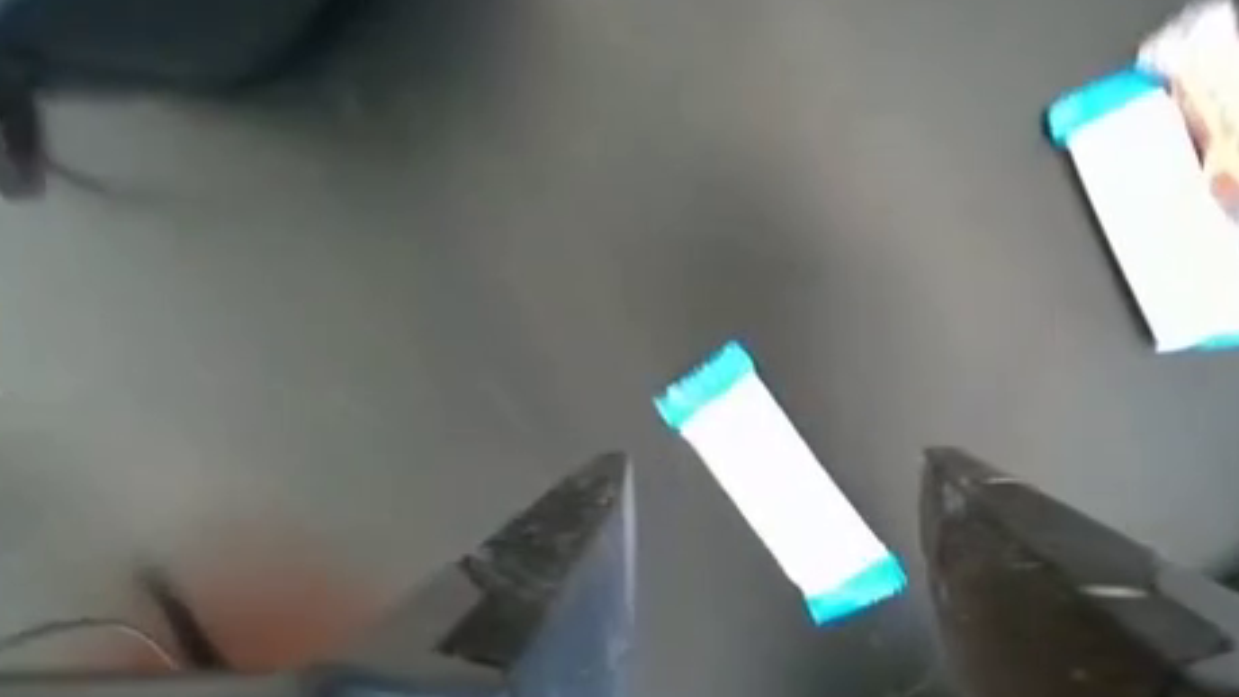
<question>wondering how long the white-and-blue candy is
Roughly is fine.</question>
<answer>4 in</answer>
<question>For a 3 in opening, is the white-and-blue candy narrow enough? True or false?</question>
<answer>true</answer>
